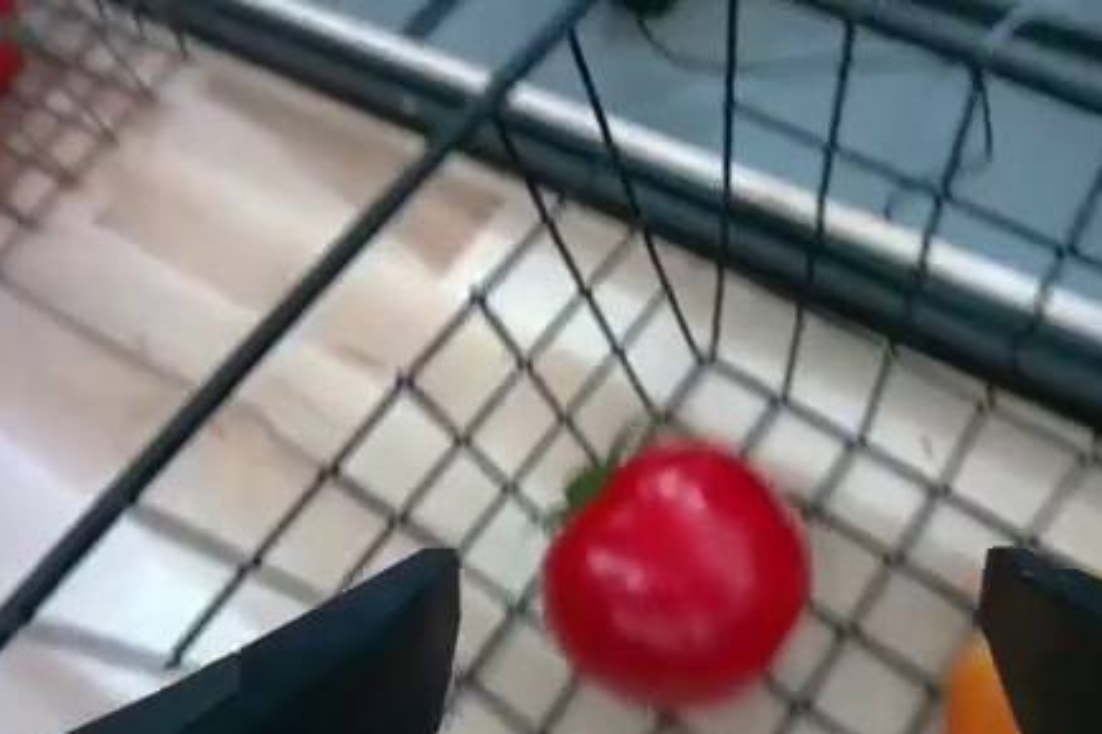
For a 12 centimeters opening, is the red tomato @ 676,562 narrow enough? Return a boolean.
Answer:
true
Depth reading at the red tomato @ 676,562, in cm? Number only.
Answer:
18.2
